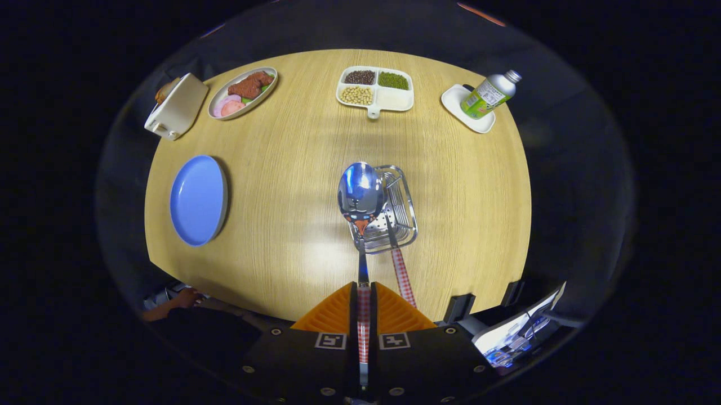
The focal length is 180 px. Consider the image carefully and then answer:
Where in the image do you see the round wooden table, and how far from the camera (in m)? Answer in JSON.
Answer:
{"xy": [293, 169], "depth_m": 0.295}

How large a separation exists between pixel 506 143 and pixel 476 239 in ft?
0.896

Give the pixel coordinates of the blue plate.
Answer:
(198, 199)

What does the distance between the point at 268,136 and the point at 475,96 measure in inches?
16.54

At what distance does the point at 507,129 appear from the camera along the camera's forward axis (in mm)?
309

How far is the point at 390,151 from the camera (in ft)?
0.987

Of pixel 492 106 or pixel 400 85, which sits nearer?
pixel 492 106

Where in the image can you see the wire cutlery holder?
(401,211)

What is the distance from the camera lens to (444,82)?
1.029 feet

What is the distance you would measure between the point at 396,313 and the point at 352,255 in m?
0.210

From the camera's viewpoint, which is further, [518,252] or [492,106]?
[518,252]

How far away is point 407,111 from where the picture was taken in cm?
30.3

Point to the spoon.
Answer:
[361, 194]

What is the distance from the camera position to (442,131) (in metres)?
0.305

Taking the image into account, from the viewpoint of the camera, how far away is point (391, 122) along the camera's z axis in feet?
0.986

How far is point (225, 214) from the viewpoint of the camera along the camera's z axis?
273 mm

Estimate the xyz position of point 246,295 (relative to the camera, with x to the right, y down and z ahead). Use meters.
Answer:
(-0.247, 0.203, 0.284)

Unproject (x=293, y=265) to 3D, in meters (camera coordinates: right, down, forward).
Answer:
(-0.127, 0.112, 0.292)

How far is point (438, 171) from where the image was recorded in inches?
11.91

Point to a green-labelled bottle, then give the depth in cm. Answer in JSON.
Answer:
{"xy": [489, 94], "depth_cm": 21.2}

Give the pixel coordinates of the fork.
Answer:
[401, 270]

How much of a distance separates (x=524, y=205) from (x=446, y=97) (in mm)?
334
